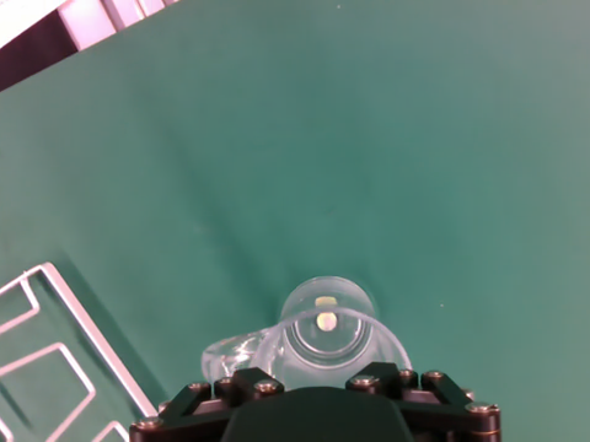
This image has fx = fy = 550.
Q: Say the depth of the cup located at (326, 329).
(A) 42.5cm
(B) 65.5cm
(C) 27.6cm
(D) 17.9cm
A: A
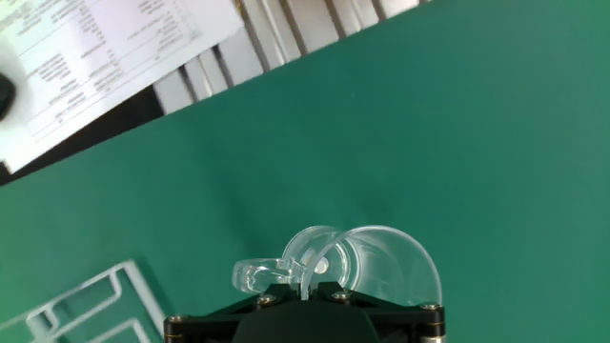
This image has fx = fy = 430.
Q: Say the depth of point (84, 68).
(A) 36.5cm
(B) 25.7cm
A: A
